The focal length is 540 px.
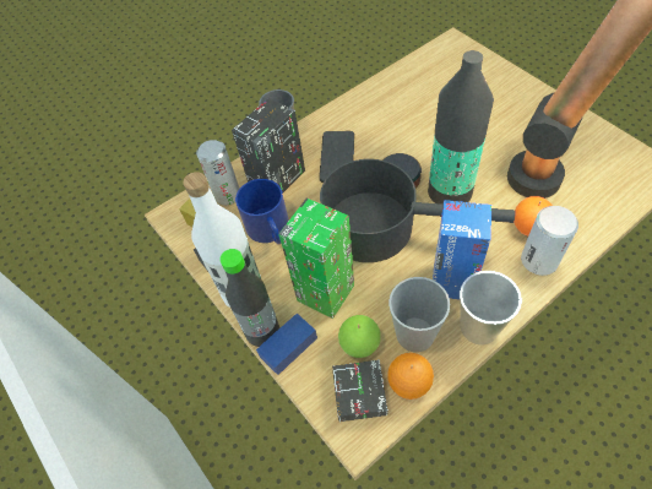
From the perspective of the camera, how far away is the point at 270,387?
1731 millimetres

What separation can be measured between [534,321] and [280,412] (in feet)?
2.922

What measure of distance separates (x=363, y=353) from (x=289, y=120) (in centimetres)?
43.9

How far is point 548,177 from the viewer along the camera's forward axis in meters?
1.012

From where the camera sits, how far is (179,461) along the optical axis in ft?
4.429

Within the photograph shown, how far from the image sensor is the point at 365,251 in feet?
3.122

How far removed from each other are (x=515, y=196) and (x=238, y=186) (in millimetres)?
542

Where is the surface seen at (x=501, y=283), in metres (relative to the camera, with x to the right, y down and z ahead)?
(0.276, 0.062, 0.834)

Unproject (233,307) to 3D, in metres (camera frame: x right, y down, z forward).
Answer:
(-0.136, 0.092, 0.798)

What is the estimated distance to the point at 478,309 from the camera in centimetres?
90.3

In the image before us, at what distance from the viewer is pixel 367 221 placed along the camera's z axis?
3.383ft

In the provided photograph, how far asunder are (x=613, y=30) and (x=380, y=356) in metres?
0.587

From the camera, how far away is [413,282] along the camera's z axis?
32.83 inches

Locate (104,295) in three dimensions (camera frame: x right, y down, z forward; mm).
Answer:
(-796, 187, 1980)

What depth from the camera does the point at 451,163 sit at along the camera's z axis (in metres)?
0.936

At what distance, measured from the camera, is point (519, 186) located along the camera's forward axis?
102.5 cm

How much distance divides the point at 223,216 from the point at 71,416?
35.3 centimetres

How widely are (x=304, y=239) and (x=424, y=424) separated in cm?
106.9
